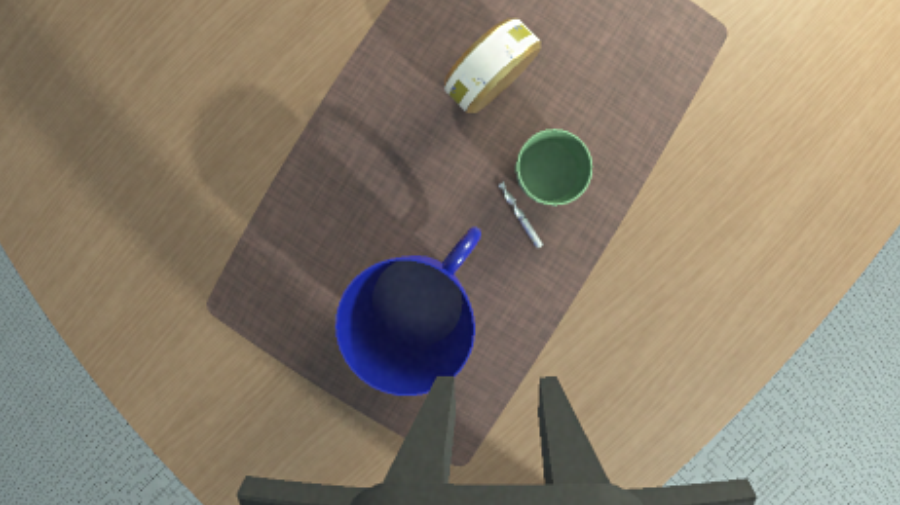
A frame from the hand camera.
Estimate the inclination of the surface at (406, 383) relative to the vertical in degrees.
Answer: 3
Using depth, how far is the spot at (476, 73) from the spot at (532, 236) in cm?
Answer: 16
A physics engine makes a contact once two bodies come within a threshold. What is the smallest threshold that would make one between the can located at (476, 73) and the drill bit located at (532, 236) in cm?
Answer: 7
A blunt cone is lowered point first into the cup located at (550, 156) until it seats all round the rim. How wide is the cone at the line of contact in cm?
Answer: 6
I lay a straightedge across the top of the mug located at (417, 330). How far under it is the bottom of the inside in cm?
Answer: 12
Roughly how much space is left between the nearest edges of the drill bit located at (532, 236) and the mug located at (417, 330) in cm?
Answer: 5
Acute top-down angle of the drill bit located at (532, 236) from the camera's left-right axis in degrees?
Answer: 58
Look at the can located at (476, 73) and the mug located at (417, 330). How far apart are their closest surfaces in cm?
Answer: 9
